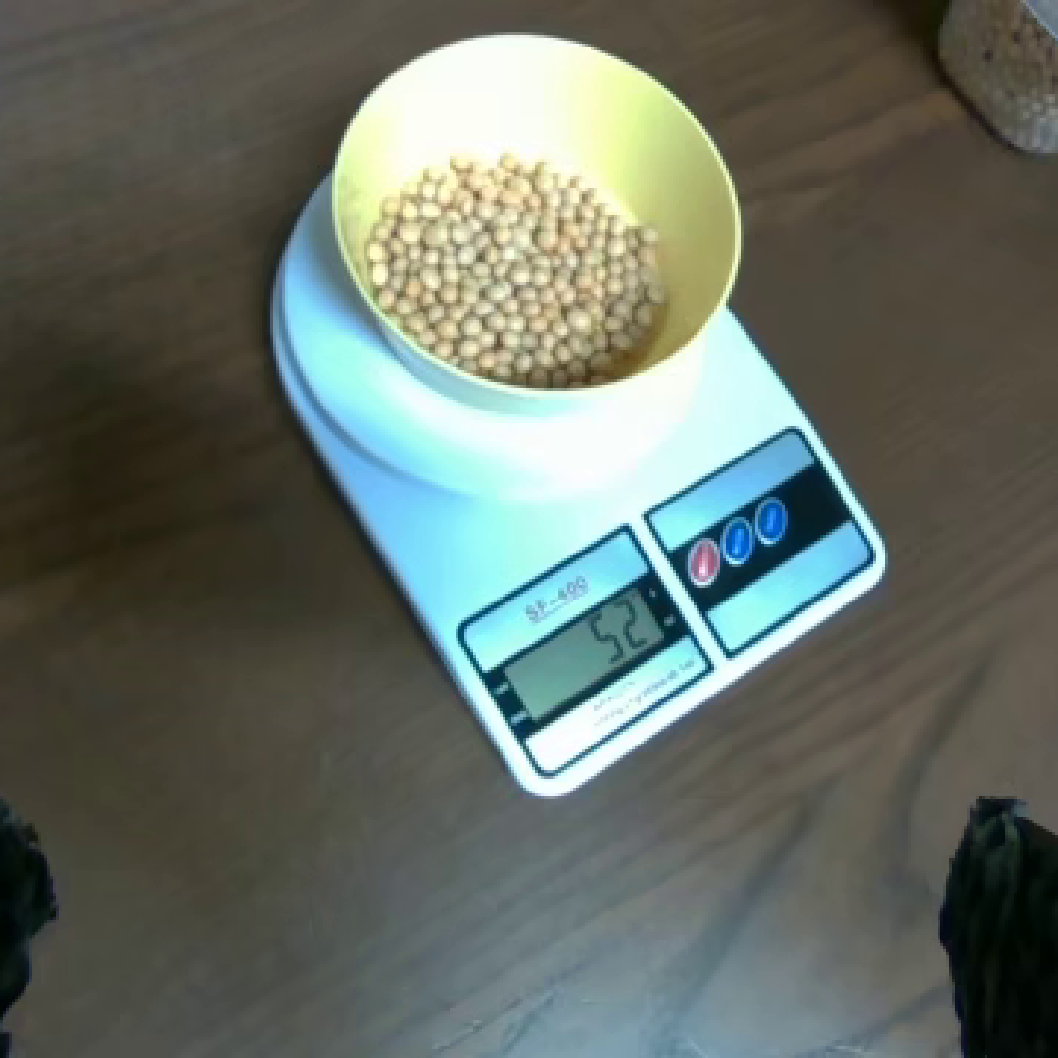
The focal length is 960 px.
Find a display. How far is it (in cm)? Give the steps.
Position in the image: (609, 633)
Opposite edges: (517, 696), (649, 612)
Size in pixels = sqrt((649 - 517)^2 + (696 - 612)^2) = 156 px
True size ≈ 5.1 cm
Distance from the camera = focal length * true size / size in pixels = 960 * 5.1 / 156 = 31.4 cm
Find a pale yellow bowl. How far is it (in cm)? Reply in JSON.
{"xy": [539, 98], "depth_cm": 30.3}
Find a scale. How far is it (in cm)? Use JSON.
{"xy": [624, 542], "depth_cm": 31.3}
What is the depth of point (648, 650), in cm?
30.9
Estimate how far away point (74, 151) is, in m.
0.354
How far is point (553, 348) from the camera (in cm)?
29.9
